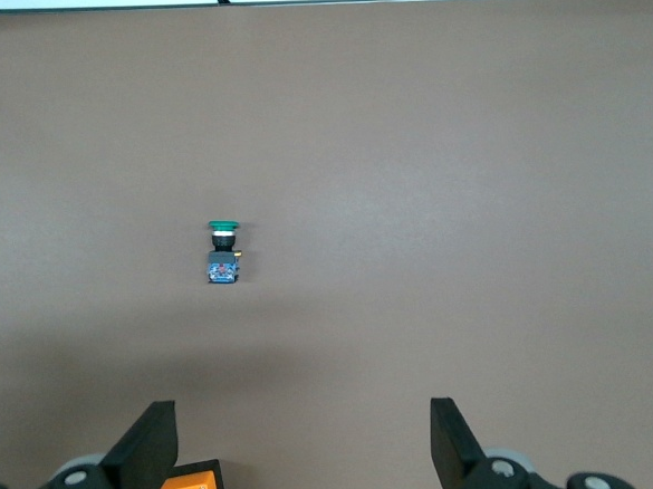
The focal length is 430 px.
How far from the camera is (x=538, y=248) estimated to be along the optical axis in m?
0.58

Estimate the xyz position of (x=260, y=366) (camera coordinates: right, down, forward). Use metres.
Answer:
(-0.087, 0.162, 0.570)

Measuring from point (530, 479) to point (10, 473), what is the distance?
27.51 inches

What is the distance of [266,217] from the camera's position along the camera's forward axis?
0.57 m

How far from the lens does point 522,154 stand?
576 mm

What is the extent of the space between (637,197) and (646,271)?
10.3 centimetres

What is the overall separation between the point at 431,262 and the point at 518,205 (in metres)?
0.14

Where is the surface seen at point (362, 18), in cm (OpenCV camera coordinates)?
(4.8, -30.0, 57.3)

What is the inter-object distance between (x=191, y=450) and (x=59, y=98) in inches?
19.48

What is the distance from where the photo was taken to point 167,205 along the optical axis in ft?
1.87

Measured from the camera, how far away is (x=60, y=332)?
56.6cm

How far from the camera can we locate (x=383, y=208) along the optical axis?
57.3cm

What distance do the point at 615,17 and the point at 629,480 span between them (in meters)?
0.63

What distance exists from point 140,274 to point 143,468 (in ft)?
1.59

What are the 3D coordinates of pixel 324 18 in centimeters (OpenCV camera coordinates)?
(-0.3, -30.0, 57.3)

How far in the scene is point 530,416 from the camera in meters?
0.57

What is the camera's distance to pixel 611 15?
22.71 inches

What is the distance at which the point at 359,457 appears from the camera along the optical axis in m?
0.57
